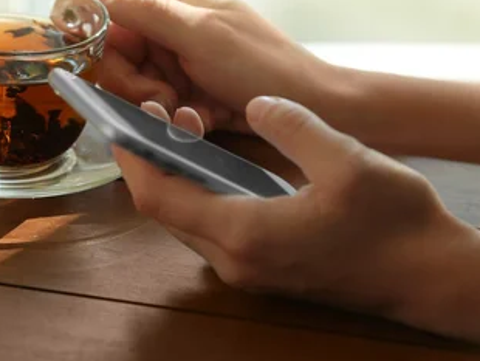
What distance separates the glass teacup at column 3, row 68 from the smartphone at column 164, row 143?
Answer: 107 millimeters.
What's the camera depth reading for the smartphone?
Answer: 846 millimeters.
Distance of the glass teacup from the lens?
Answer: 916 millimeters.
